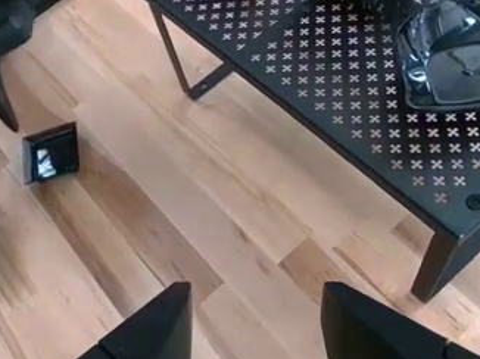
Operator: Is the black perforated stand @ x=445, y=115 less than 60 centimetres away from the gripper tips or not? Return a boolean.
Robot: true
